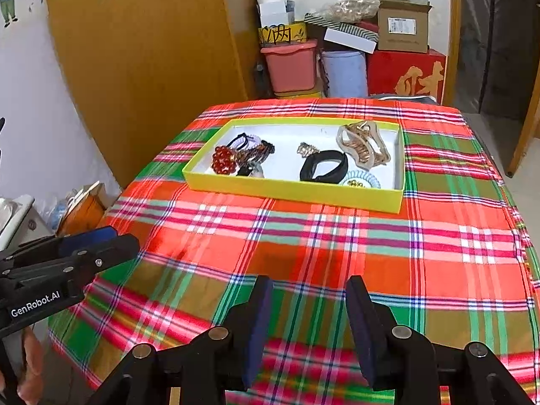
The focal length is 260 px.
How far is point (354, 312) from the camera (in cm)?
10.0
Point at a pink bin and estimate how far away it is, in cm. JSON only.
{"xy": [291, 65], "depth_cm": 91.7}
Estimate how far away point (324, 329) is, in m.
0.20
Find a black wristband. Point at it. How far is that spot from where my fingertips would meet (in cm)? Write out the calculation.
Where the fingertips would meet: pixel (309, 290), depth ≈ 12.9 cm
Black wristband: pixel (335, 176), depth ≈ 29.4 cm
Ahead = object depth - fingertip depth = 29.4 - 12.9 = 16.5 cm
Right of the fingertips ≈ 3.1 cm
Down from the fingertips ≈ -8.5 cm
Straight-line distance = √(ahead² + right² + down²) = √(16.5² + 3.1² + (-8.5)²) = 18.8 cm
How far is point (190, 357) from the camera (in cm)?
6.5
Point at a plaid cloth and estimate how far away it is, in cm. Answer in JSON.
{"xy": [453, 263], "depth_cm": 22.1}
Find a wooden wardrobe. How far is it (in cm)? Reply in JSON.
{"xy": [131, 34], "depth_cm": 56.4}
